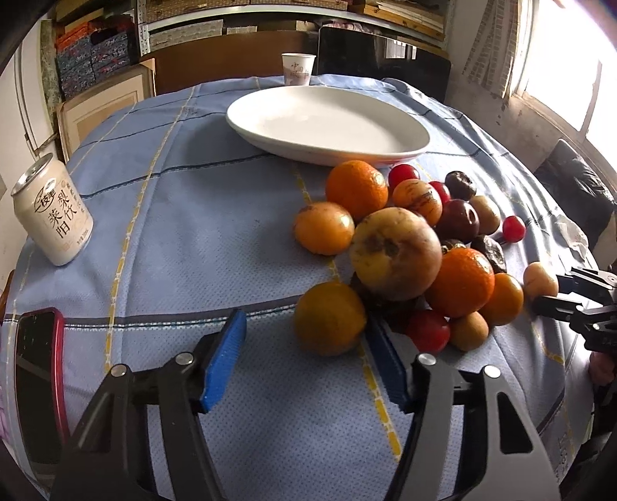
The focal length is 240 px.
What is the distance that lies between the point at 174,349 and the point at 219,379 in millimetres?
59

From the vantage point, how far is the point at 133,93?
0.737m

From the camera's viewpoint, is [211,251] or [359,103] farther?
[359,103]

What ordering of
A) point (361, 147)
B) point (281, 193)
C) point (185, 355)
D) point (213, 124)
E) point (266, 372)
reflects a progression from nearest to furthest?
point (185, 355)
point (266, 372)
point (281, 193)
point (361, 147)
point (213, 124)

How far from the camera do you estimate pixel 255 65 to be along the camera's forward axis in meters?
0.930

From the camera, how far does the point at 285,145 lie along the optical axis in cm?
18.2

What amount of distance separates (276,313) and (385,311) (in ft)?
0.201

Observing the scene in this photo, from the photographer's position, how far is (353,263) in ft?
0.363

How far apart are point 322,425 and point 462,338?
9.2 centimetres

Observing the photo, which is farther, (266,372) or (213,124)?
(213,124)

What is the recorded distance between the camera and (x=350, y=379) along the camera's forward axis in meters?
0.112

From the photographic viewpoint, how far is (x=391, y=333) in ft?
0.293

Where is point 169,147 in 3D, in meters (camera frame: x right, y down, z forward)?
(-0.173, -0.136, 0.245)

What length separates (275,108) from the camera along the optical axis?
29.9 cm

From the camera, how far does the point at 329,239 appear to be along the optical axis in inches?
5.74

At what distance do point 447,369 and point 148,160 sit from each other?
32.7cm

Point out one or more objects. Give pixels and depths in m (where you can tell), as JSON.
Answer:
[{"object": "tabletop", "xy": [185, 231], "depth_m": 0.166}, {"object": "yellow-orange fruit", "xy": [329, 317], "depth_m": 0.102}, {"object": "oval white plate", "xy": [401, 152]}, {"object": "red phone", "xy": [39, 382]}, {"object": "drink can", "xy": [52, 210]}]

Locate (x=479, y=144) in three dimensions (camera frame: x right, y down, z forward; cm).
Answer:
(36.3, -22.9, 35.5)
